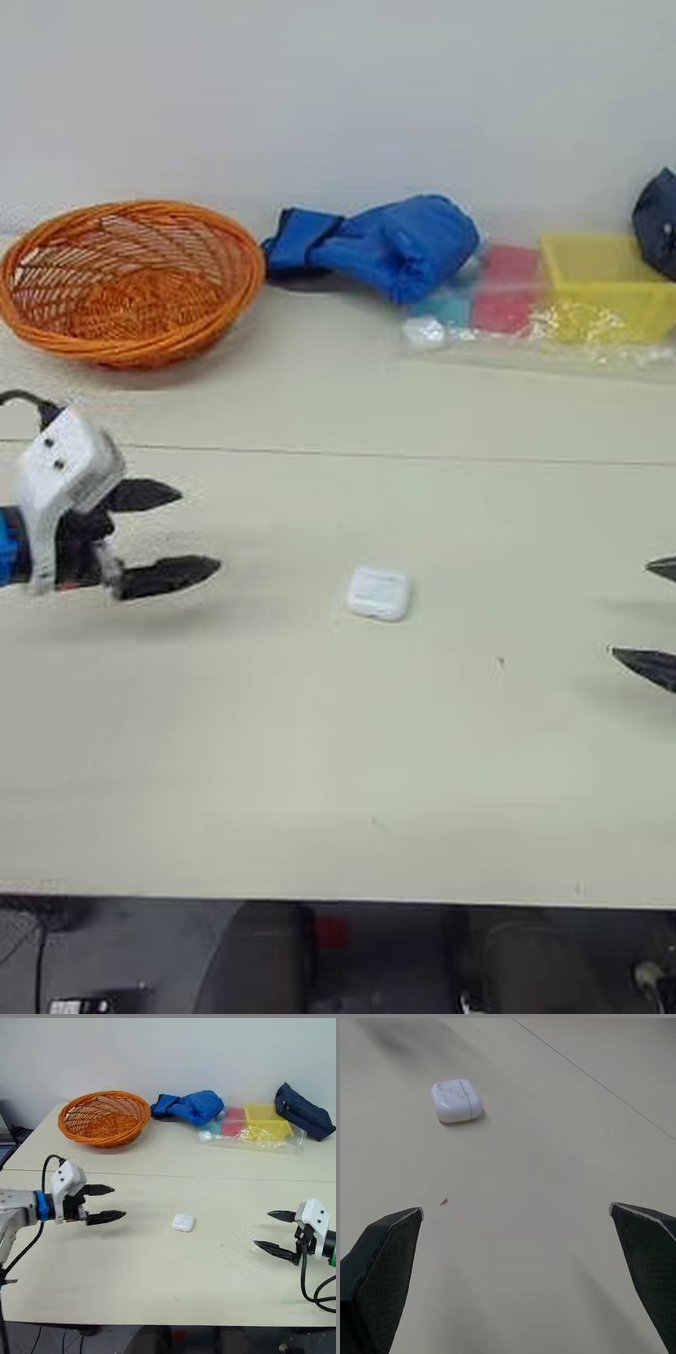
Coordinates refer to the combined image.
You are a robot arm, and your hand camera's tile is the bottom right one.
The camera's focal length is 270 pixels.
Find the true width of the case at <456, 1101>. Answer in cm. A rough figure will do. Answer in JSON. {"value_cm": 4}
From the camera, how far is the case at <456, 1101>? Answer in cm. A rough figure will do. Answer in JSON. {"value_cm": 24}
